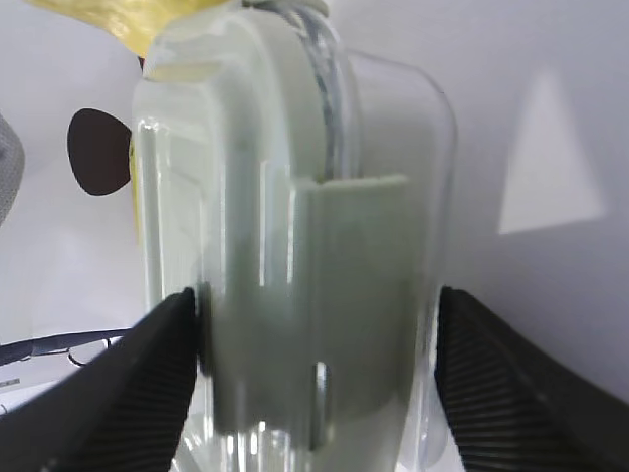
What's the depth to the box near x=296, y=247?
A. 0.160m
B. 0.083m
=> B
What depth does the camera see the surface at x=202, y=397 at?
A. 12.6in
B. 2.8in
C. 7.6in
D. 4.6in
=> D
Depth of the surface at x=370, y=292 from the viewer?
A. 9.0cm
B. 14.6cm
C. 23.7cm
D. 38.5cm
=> A
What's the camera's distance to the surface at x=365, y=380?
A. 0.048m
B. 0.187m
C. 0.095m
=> C
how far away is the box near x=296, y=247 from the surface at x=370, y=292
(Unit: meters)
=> 0.017m
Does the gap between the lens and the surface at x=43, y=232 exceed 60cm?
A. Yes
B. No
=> B
